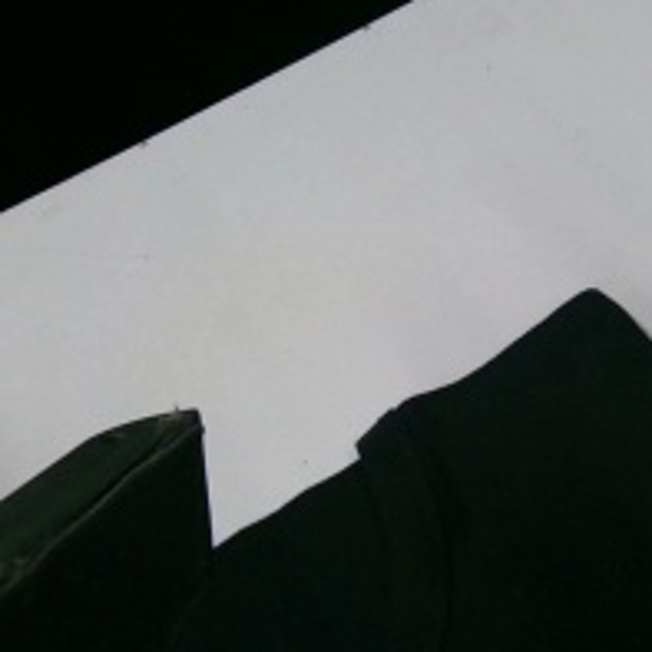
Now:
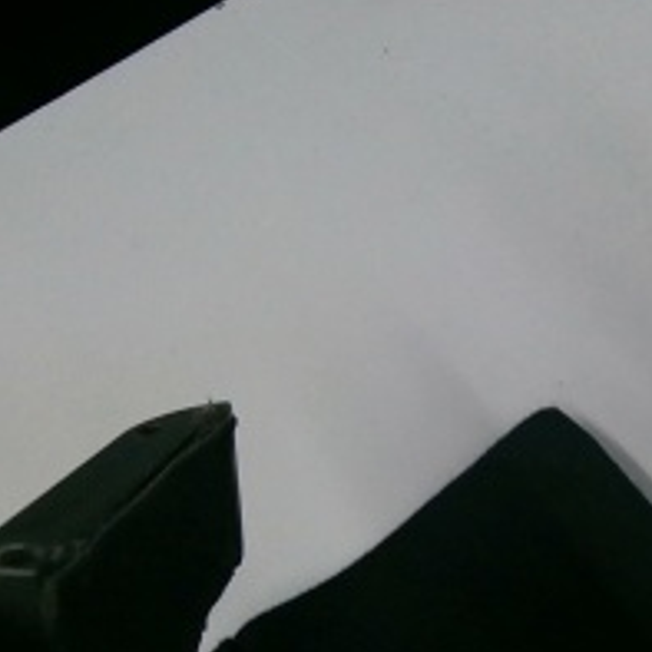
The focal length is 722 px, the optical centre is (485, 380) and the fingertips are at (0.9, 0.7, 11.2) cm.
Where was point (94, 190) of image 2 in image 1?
[281, 150]
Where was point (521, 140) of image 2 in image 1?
[582, 132]
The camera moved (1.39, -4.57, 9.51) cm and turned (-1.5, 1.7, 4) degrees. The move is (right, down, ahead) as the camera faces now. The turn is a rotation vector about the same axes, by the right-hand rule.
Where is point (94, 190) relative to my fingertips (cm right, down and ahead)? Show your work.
Match in image 1: (281, 150)
Lens distortion: small
Corrected for the turn = (281, 150) rotated by (1.5, -1.7, -4) degrees = (239, 143)
Disparity in x = 239 − 94 = 145 px
Pixels from centre = 239 − 485 = -246 px
Depth = (focal length × move right − pixels from centre × move ahead) / disparity = (722 × 1.39 − (-246) × 9.51) / 145 = (1003.58 − (-2339.46)) / 145 = 3343.04 / 145 = 23.1 cm
Right of the camera ≈ -12.7 cm
Down from the camera ≈ -6.1 cm
Offset = (right, down, depth) − fingertips = (-12.7, -6.1, 23.1) − (0.9, 0.7, 11.2) = (-13.6, -6.8, 11.9) cm
Is that point where the fingertips would close? no
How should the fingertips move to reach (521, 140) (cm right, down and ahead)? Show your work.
Match in image 1: (582, 132)
Lens distortion: small
Corrected for the turn = (582, 132) rotated by (1.5, -1.7, -4) degrees = (543, 106)
Disparity in y = 106 − 140 = -34 px
Pixels from centre = 106 − 380 = -274 px
Depth = (focal length × move down − pixels from centre × move ahead) / disparity = (722 × (-4.57) − (-274) × 9.51) / (-34) = (-3299.54 − (-2605.74)) / (-34) = -693.8 / (-34) = 20.4 cm
Right of the camera = (x − centre x) × depth / focal length = (521 − 485) × 20.4 / 722 = 1.0 cm
Down from the camera = (y − centre y) × depth / focal length = (140 − 380) × 20.4 / 722 = -6.8 cm
Offset = (right, down, depth) − fingertips = (1.0, -6.8, 20.4) − (0.9, 0.7, 11.2) = (0.1, -7.5, 9.2) cm
Is that point where the fingertips would close? no
